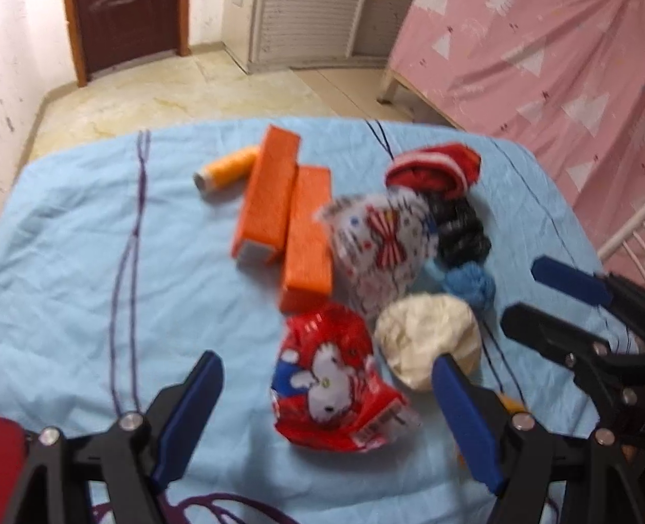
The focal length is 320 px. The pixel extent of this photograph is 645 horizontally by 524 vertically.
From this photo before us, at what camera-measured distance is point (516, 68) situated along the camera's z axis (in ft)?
3.43

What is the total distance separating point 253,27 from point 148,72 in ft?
2.79

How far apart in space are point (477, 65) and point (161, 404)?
1.70m

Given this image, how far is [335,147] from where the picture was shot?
252mm

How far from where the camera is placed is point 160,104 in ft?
4.96

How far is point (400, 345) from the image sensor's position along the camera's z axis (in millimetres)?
141

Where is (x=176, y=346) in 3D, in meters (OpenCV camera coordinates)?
(-0.075, 0.042, 0.145)

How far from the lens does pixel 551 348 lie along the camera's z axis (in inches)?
4.06

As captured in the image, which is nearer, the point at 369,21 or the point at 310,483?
the point at 310,483

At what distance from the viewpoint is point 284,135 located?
0.653 feet

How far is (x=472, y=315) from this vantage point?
14.2cm

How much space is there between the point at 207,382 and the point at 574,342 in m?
0.14

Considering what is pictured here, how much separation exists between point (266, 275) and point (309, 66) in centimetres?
227.5

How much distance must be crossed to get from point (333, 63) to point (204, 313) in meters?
2.40

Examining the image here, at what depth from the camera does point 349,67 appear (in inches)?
82.93

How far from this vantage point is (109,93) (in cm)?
155.0

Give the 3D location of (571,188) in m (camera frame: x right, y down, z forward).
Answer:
(1.052, -0.329, 1.016)

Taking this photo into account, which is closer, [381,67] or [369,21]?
[369,21]

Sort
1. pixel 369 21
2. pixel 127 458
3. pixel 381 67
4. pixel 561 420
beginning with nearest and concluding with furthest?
pixel 127 458 < pixel 561 420 < pixel 369 21 < pixel 381 67

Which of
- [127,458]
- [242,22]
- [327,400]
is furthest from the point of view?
[242,22]

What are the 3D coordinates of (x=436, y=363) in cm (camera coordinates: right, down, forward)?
(4.3, 3.8, 11.1)

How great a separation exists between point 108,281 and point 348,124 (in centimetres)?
23.7

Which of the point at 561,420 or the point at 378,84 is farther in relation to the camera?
the point at 378,84
